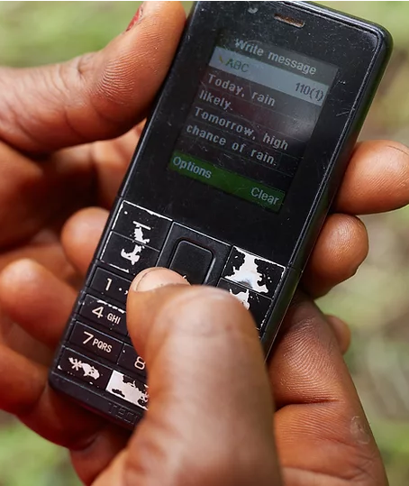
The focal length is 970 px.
(1) the phone keypad @ [107, 297], width
Use cm. Reply in plain English.
Solution: It's about 4.5 cm across.
(2) Which measures more along its longest side: the number key @ [95, 342] or the mobile phone @ [226, 178]? Reply in plain English.
Solution: The mobile phone is the bigger object.
(3) Planning a pinch grasp on the mobile phone @ [226, 178]: how wide is it? Use cm. Reply in plain English.
Solution: roughly 5.0 cm
